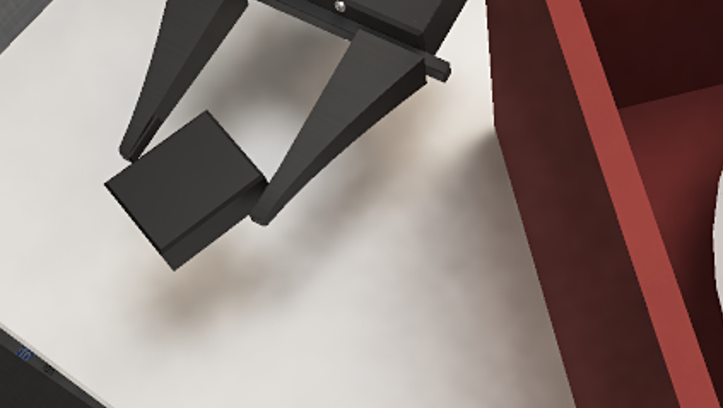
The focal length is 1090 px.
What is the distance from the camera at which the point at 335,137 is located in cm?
43.1

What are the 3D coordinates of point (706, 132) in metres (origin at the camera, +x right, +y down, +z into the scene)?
(0.164, -0.034, 0.507)

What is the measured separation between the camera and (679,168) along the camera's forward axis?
50.1 centimetres

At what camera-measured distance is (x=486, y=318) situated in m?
0.487

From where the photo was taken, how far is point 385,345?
489 millimetres

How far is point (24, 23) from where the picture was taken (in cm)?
59.1

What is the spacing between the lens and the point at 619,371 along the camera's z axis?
0.317m

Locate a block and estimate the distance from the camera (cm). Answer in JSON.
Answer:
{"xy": [188, 190], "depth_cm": 42.5}

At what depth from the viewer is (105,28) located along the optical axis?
586mm

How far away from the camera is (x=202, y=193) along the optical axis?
1.390 ft

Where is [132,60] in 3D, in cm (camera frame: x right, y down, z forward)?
(-11.7, -7.4, 57.5)
